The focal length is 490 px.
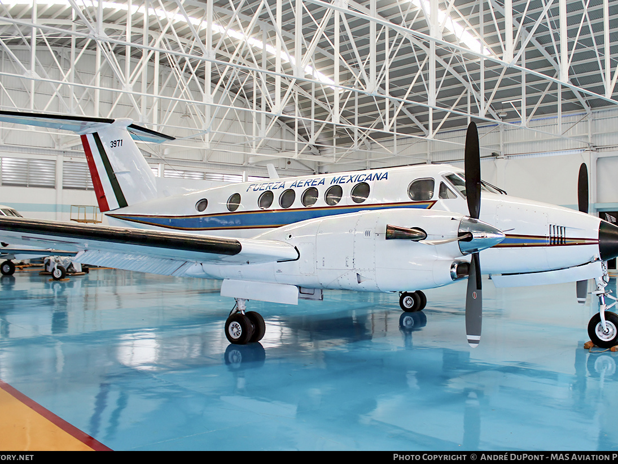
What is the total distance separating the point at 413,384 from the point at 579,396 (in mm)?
1753

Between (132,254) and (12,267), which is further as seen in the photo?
(12,267)

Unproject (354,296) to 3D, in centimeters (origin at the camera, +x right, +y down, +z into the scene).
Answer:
(141, 203, 1523)

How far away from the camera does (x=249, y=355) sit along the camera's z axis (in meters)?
7.25

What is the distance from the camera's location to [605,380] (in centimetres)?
598

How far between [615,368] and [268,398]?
15.6 ft

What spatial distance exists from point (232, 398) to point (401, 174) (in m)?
5.40

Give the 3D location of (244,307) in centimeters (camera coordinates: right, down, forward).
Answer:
(-107, 125, 804)

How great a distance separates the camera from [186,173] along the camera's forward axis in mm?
32642

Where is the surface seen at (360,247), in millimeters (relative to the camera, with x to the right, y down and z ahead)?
(725, 213, 6796)

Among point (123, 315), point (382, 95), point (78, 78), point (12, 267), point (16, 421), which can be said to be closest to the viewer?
point (16, 421)

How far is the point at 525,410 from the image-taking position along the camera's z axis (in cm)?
488

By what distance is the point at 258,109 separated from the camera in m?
35.1

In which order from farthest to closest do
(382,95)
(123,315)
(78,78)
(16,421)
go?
1. (78,78)
2. (382,95)
3. (123,315)
4. (16,421)

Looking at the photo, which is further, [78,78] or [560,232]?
[78,78]

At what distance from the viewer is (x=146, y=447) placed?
3.86m

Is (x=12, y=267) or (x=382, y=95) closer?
(x=382, y=95)

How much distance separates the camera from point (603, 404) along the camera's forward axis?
16.5 feet

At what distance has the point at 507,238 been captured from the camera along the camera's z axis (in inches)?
308

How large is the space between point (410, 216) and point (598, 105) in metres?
25.1

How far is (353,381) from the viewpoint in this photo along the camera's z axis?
19.3 ft

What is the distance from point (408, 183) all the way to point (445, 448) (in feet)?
18.4

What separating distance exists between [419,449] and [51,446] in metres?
2.95
